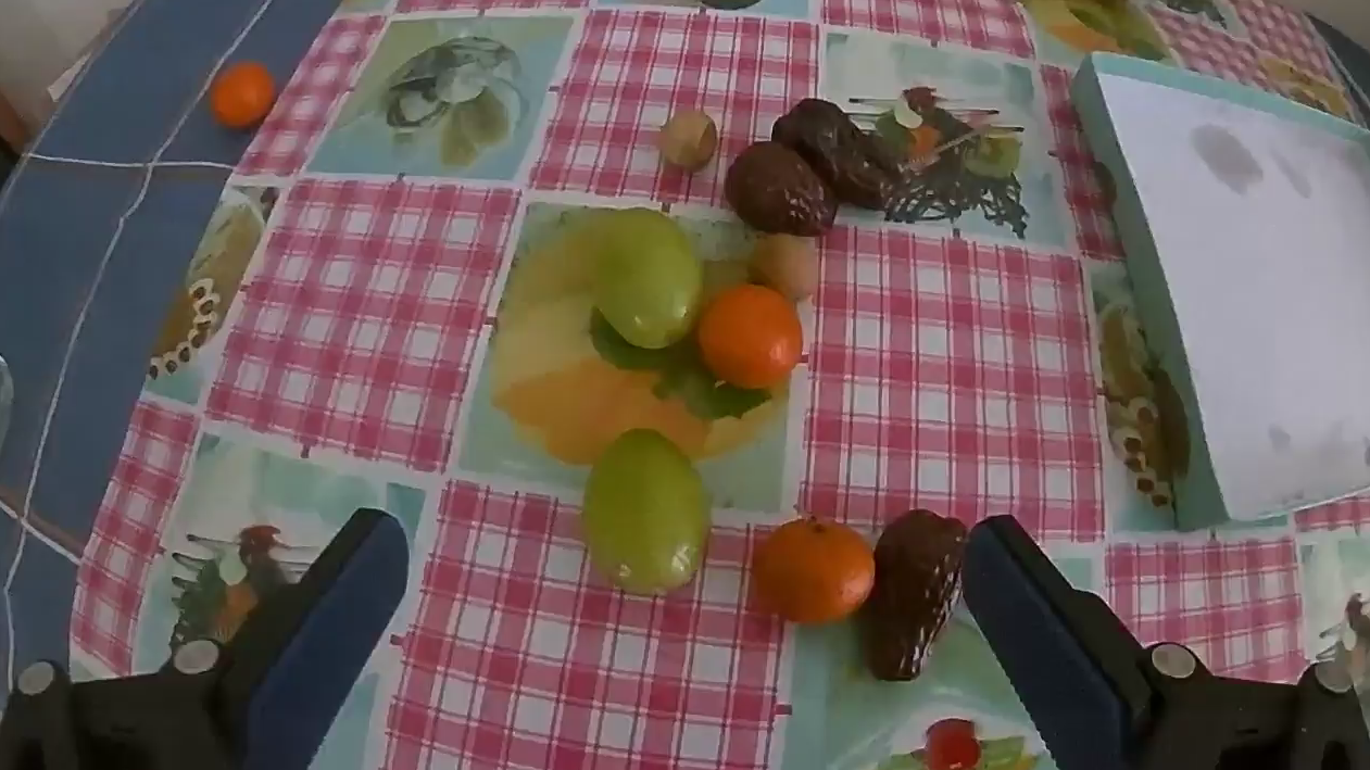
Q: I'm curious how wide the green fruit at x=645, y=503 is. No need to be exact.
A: 4 cm.
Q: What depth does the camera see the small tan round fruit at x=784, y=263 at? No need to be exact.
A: 24 cm.
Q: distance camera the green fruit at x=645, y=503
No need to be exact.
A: 19 cm.
